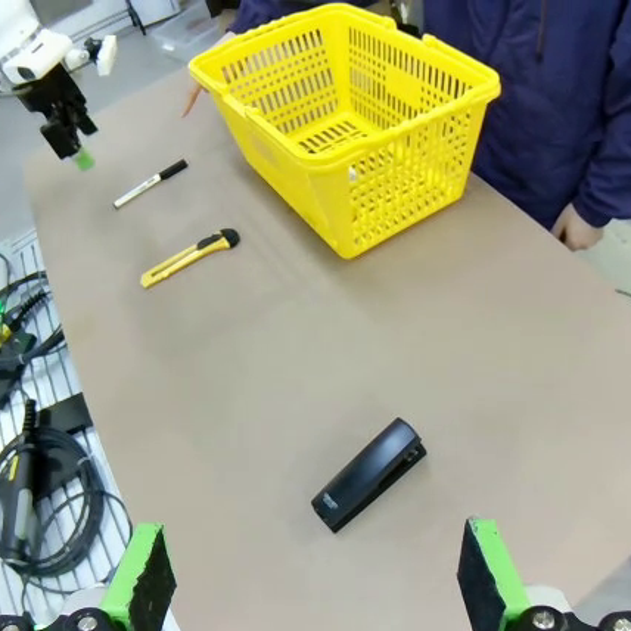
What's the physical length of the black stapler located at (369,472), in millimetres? The physical length of the black stapler located at (369,472) comes to roughly 113 mm.
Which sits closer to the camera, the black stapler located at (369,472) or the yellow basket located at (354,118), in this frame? Between the black stapler located at (369,472) and the yellow basket located at (354,118), the one that comes first in depth is the black stapler.
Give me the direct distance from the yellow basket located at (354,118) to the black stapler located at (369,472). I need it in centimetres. The actual distance between the yellow basket located at (354,118) and the black stapler located at (369,472) is close to 58.6 cm.
